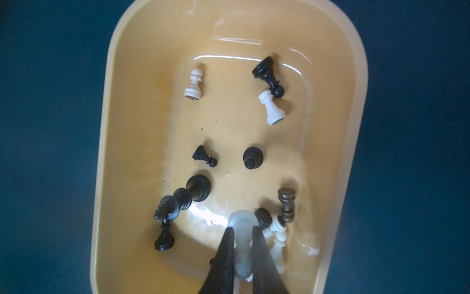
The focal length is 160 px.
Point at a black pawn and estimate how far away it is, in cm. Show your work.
Pixel: (199, 155)
Edges: (195, 150), (214, 166)
Size in the image = √((214 - 195)² + (166 - 150)²) = 25 px
True size ≈ 2.4 cm
Distance from the camera = focal length × true size / size in the image = 160 × 2.4 / 25 = 15.4 cm
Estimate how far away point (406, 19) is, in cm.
14.2
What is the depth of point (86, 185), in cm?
21.5
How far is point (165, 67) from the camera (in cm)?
15.3
